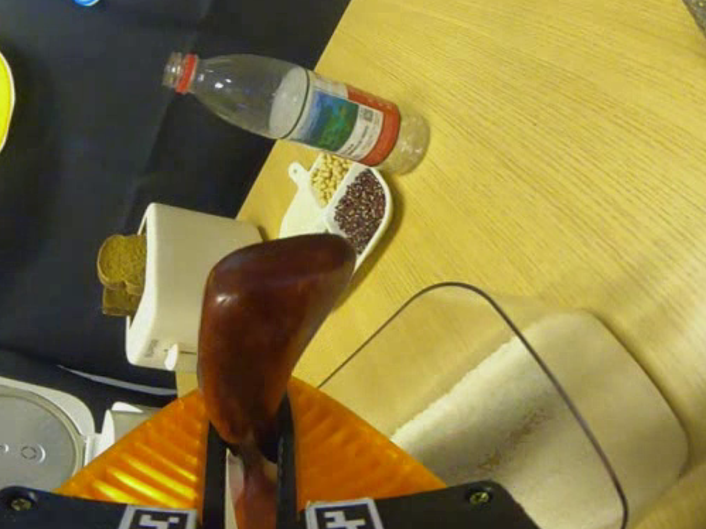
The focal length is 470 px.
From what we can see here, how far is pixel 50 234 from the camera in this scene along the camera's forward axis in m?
0.724

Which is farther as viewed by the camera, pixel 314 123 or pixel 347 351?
pixel 347 351

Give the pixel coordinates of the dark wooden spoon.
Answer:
(265, 317)

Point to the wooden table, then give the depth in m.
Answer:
(610, 169), 0.234 m

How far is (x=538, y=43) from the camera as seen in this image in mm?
281

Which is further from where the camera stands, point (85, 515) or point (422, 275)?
point (422, 275)

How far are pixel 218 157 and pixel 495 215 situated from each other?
0.564m

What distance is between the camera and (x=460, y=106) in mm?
352

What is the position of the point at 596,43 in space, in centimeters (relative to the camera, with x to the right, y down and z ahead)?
(17.6, -15.2, 23.8)

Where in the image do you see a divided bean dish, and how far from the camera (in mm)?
(350, 200), 437 mm

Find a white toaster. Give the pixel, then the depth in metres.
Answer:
(178,282), 0.422 metres

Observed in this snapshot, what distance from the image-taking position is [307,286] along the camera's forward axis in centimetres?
8.8

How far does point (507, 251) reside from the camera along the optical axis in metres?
0.295

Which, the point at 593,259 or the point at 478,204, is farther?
the point at 478,204

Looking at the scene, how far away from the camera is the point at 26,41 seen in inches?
19.01

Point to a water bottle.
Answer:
(306, 109)

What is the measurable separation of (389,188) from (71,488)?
37.9 cm

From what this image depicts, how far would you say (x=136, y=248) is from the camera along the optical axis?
47.1 cm

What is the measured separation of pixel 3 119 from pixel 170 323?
0.535m

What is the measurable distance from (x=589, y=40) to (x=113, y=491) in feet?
1.151

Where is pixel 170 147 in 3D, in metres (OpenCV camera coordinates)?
(-0.304, -0.220, 0.693)

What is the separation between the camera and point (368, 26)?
0.491 m

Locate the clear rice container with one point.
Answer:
(517, 409)
